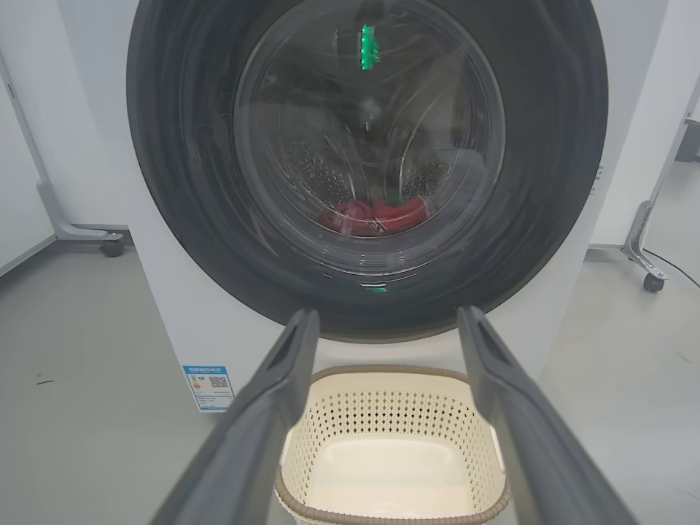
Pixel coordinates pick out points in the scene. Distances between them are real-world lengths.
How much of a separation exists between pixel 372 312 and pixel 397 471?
0.27 meters

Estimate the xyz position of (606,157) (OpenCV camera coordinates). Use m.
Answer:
(0.294, -0.122, 0.382)

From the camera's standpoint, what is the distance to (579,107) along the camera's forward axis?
33.7 cm

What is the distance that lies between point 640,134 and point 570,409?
0.81 metres

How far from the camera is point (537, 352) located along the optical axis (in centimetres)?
53.4

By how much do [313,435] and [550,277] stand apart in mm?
427

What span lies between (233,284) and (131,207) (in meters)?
0.15

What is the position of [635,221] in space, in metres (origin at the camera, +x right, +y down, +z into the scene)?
(0.931, -0.137, 1.067)

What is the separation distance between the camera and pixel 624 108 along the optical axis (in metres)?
0.36

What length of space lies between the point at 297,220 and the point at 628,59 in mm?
409

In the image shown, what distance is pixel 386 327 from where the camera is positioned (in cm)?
47.7

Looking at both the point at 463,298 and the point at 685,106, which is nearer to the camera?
the point at 463,298

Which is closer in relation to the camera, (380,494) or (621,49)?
(621,49)

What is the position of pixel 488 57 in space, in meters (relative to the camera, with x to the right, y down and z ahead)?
(0.146, -0.216, 0.365)

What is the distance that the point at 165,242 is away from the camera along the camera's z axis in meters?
0.49

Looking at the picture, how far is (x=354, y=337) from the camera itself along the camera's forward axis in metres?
0.49

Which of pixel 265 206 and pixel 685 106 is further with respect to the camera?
pixel 685 106

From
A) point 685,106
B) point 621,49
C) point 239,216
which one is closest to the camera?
point 621,49

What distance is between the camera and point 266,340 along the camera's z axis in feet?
1.78

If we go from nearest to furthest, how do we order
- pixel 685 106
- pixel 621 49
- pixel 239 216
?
pixel 621 49 → pixel 239 216 → pixel 685 106

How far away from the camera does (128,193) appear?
0.45 meters

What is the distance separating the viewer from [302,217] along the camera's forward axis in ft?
1.56

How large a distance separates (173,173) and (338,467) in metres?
0.46
